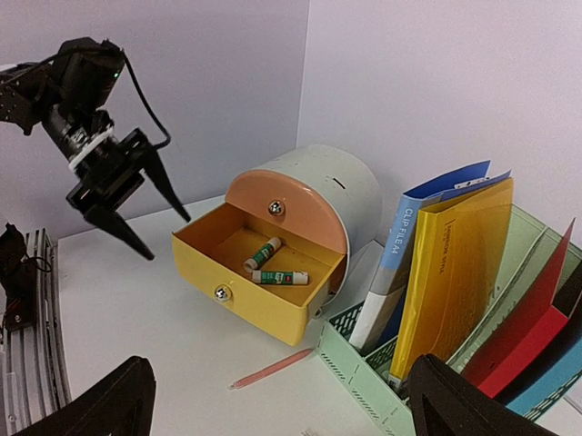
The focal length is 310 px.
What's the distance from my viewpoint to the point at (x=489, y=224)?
337 mm.

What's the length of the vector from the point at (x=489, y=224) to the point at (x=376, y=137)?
407 mm.

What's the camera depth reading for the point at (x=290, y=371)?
442 mm.

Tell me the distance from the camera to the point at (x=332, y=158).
493 mm.

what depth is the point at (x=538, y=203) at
409 mm.

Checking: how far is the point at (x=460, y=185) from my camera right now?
307 mm.

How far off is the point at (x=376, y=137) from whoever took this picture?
691 mm.

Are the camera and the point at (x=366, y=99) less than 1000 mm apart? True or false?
True.

